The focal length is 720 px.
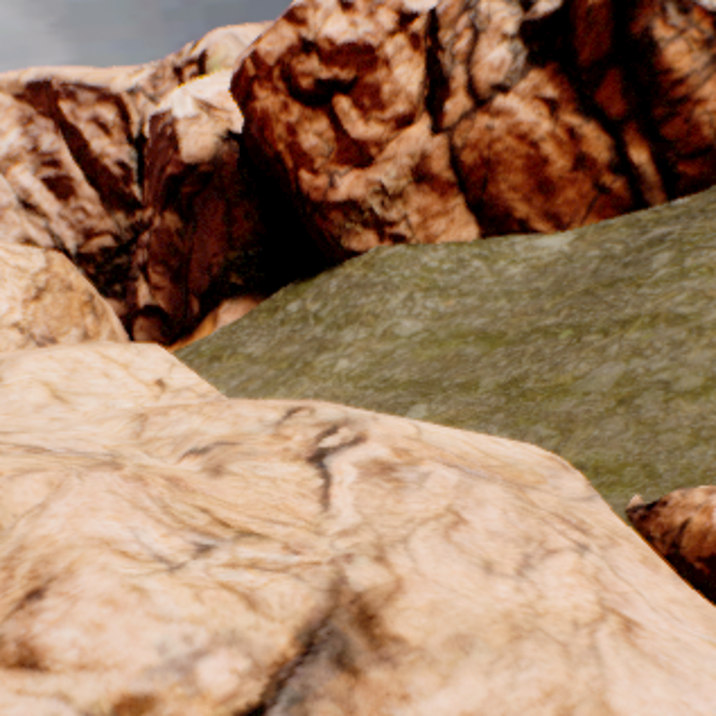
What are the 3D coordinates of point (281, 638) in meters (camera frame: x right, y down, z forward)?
(-0.80, 2.90, 7.08)

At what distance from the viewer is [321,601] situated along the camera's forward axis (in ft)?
24.2

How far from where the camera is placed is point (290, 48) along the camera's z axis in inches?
1346

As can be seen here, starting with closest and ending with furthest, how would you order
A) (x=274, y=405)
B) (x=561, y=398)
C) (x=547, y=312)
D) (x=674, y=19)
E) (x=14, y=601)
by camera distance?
(x=14, y=601), (x=274, y=405), (x=561, y=398), (x=547, y=312), (x=674, y=19)

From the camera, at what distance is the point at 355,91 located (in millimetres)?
33650

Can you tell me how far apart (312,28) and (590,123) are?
12494 millimetres

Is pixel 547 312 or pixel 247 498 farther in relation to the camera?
pixel 547 312

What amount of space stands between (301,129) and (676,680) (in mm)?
31773

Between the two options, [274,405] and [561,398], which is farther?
[561,398]

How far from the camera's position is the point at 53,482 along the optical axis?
9042 mm

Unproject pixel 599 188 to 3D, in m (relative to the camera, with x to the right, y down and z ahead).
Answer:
(9.46, -6.30, 29.76)

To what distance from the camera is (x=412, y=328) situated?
25629mm

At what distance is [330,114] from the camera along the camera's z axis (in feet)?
113

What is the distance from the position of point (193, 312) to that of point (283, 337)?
12682mm

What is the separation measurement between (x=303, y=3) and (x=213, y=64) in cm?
1837

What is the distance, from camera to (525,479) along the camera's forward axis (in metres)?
11.5

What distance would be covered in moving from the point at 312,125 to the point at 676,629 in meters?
30.8

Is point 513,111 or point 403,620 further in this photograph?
point 513,111

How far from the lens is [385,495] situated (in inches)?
377

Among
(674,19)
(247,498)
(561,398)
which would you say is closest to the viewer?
(247,498)

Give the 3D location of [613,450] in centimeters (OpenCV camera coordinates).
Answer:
(473, 177, 1318)

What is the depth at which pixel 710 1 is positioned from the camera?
28503mm

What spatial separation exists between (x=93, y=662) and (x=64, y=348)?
1396cm
